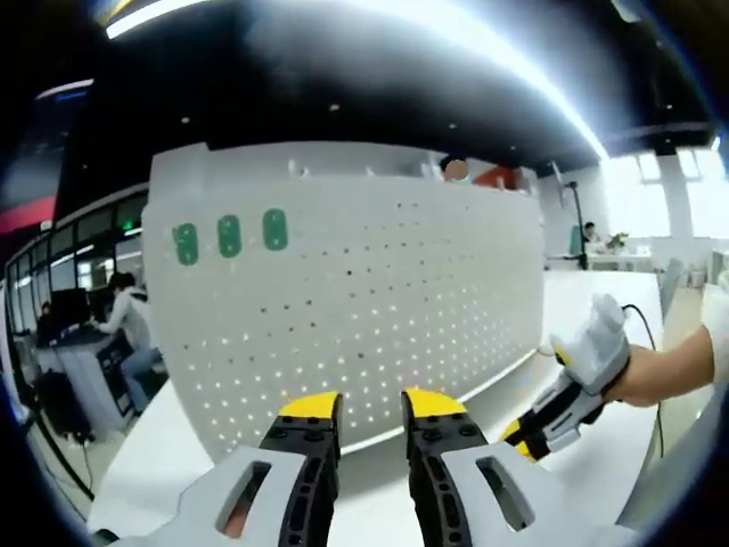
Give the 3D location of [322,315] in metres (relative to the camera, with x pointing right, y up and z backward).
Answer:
(-0.051, -0.041, -0.269)

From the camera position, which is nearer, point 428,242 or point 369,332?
point 369,332

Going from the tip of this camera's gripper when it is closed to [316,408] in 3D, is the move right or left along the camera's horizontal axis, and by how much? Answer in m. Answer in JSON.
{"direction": "left", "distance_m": 0.018}

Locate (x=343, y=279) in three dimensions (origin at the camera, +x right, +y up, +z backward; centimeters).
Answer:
(-2.9, -0.1, -27.6)

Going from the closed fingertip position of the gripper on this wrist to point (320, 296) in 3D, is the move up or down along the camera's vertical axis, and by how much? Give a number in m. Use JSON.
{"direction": "up", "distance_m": 0.030}

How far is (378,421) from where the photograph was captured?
304mm

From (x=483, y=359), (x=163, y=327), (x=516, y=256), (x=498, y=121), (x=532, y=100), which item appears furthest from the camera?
(x=498, y=121)

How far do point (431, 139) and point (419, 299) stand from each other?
344.1cm

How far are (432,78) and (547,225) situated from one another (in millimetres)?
4191

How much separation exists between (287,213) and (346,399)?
0.777 ft

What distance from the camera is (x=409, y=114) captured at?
93.21 inches

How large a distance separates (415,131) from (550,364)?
3.186m

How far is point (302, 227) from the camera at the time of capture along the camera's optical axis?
0.255 meters

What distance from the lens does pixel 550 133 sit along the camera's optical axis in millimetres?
2543

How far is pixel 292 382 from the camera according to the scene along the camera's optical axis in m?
0.256

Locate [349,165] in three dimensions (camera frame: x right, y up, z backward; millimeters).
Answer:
(-246, 1437, -2855)

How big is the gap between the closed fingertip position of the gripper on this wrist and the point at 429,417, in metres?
0.052

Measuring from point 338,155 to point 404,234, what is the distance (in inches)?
115.78

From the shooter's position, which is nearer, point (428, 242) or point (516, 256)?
point (428, 242)

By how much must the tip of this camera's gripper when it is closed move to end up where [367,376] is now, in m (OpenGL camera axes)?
(0.001, -0.075, -0.169)

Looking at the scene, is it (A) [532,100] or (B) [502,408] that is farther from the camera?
(A) [532,100]

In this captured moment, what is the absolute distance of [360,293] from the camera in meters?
0.285

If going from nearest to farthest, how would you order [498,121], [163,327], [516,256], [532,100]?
[163,327] → [516,256] → [532,100] → [498,121]

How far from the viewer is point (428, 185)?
0.318m

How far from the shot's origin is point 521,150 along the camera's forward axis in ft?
10.708

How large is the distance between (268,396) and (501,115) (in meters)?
3.621

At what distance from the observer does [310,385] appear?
0.265 meters
